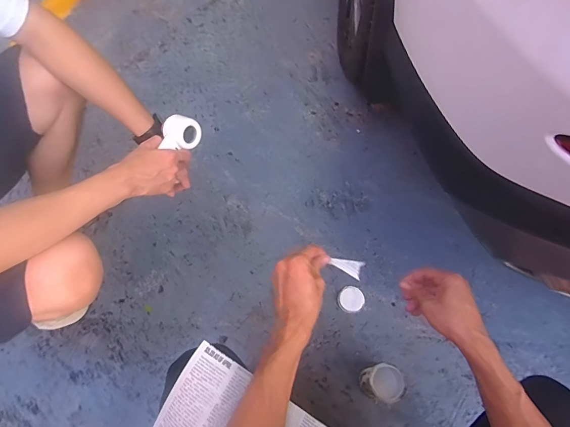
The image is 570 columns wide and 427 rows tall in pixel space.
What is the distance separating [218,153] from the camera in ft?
3.55

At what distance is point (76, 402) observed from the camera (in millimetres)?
799

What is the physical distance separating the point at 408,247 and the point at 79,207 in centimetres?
77.5

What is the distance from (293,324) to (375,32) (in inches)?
23.78

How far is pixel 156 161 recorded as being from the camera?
0.61m

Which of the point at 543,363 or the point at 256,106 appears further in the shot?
the point at 256,106

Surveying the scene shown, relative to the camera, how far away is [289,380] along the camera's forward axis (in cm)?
43.9

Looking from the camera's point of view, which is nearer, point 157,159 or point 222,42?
point 157,159

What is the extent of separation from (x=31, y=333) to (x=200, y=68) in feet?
3.10

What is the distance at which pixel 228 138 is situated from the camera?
1104 mm

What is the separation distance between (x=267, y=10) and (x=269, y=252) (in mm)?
1025

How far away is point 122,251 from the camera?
3.114 ft

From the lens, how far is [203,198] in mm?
1013

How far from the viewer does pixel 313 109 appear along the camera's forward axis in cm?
117.1

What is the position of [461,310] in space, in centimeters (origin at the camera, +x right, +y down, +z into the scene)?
(24.4, 13.4, 49.2)

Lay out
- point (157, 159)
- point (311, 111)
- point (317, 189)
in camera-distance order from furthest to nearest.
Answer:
point (311, 111) → point (317, 189) → point (157, 159)

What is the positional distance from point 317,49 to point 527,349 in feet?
3.68

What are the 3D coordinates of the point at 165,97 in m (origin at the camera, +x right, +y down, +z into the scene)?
(-0.394, -0.384, 1.181)

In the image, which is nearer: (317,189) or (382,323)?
(382,323)

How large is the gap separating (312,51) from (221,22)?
38.3 centimetres

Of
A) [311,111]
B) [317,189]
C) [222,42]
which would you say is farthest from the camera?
[222,42]

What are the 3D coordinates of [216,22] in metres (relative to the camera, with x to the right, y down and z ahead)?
(-0.266, -0.738, 1.377)

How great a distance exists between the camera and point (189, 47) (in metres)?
1.30
